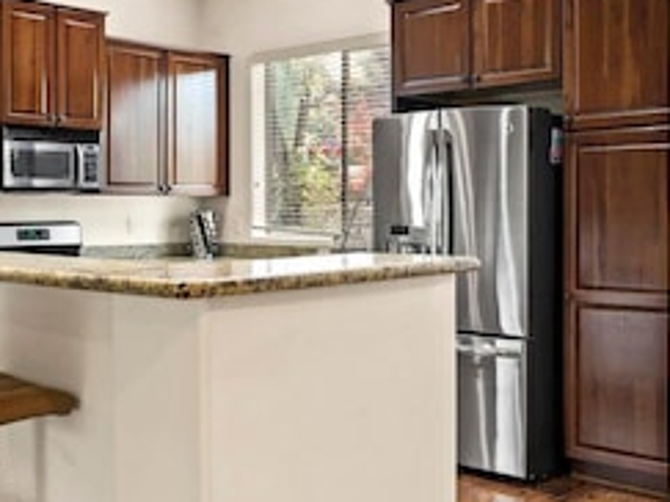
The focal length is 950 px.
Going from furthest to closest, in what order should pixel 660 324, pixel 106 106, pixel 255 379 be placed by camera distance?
pixel 106 106
pixel 660 324
pixel 255 379

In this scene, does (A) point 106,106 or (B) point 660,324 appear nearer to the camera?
(B) point 660,324

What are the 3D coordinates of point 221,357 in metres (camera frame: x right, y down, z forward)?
(-0.23, 0.21, 1.92)

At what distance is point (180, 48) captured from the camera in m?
6.55

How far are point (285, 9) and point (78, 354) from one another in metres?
4.46

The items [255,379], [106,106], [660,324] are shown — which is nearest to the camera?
[255,379]

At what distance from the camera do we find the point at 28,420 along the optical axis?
7.90 feet

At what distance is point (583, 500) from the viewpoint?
4160mm

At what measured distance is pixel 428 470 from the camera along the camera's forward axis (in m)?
2.51

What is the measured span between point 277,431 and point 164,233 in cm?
481

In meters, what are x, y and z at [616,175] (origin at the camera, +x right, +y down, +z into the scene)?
(1.21, -0.33, 4.22)

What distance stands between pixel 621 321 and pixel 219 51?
3745 millimetres

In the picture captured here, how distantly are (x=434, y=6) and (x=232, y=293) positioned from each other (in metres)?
3.30

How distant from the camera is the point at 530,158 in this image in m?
4.31

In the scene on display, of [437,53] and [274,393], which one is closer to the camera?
[274,393]

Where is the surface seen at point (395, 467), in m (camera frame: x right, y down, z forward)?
(0.14, 0.54, 2.40)

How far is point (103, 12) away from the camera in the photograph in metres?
6.00

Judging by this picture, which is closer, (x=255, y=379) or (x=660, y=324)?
(x=255, y=379)

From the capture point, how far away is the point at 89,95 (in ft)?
18.6

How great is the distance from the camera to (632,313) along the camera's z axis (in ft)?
13.8

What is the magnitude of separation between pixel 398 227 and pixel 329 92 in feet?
5.73

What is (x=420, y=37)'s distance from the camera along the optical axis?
193 inches

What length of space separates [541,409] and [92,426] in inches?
102
